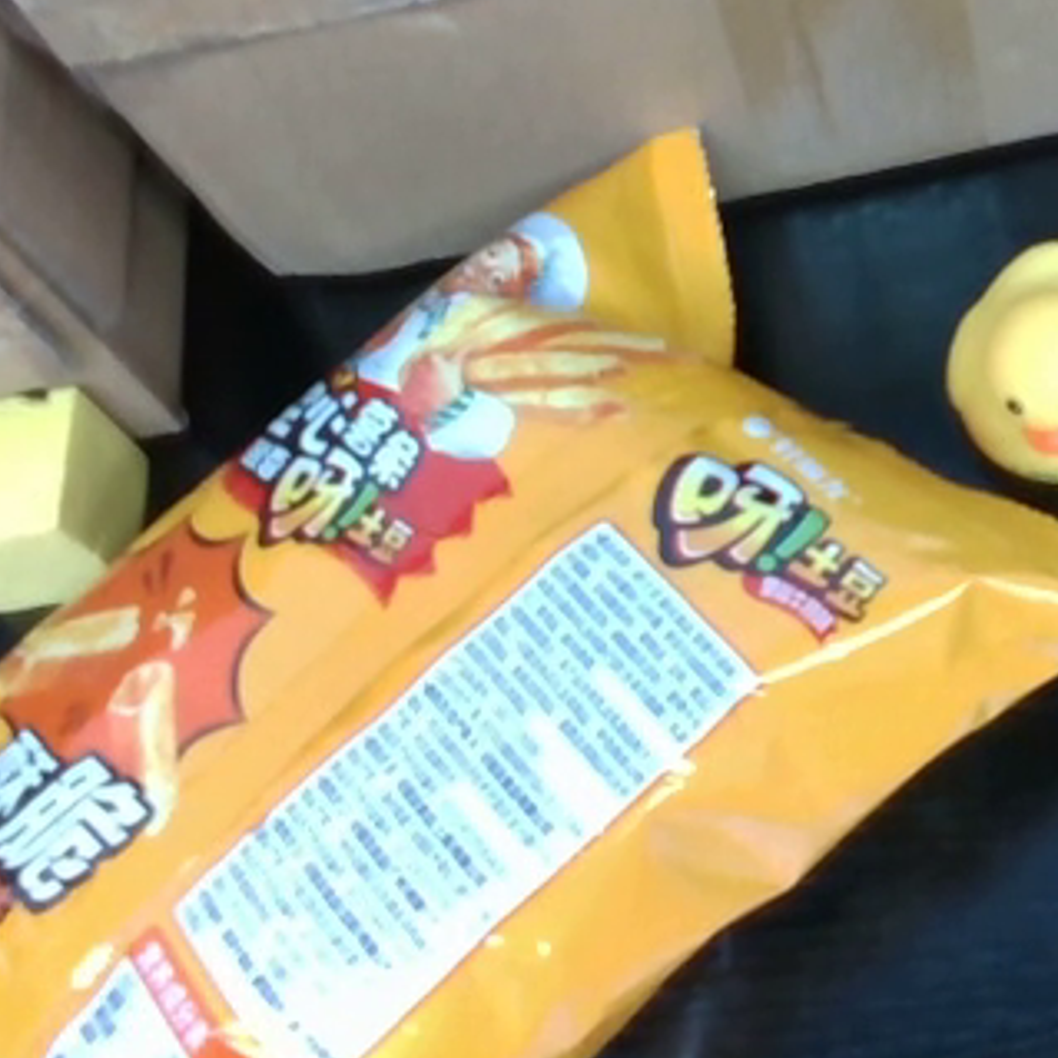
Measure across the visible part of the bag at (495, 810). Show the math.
Physical size ~ 13.4 cm
Endpoints: (217, 472), (648, 997)
Size in the image = sqrt((648 - 217)**2 + (997 - 472)**2) = 679 px
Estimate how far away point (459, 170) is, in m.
0.456
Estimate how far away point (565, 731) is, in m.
0.349
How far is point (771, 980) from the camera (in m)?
0.387
